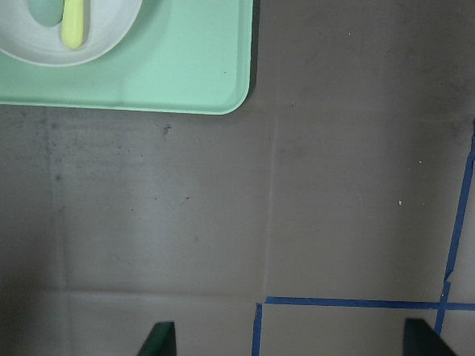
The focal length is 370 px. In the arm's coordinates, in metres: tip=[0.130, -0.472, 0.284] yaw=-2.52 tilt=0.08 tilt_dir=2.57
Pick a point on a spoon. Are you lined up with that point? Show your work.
Spoon: pixel (45, 11)
Spot straight below the gripper: (264, 201)
Gap right in the picture ≈ -0.221 m
Gap up in the picture ≈ 0.208 m
Picture right, in the arm's axes = (cos(yaw), sin(yaw)) = (cos(-2.52), sin(-2.52)) = (-0.813, -0.582)
Picture up, in the arm's axes = (-sin(yaw), cos(yaw)) = (0.582, -0.813)
Move = gap right · picture right + gap up · picture up = -0.221 · (-0.813, -0.582) + 0.208 · (0.582, -0.813) = (0.301, -0.040) m
Goal = tip + move = (0.130, -0.472) + (0.301, -0.040) = (0.431, -0.512) m
Length of the move = √(0.301² + (-0.040)²) = 0.304 m
Lined up (within 0.02 m)? 0.304 ≥ 0.02, so no
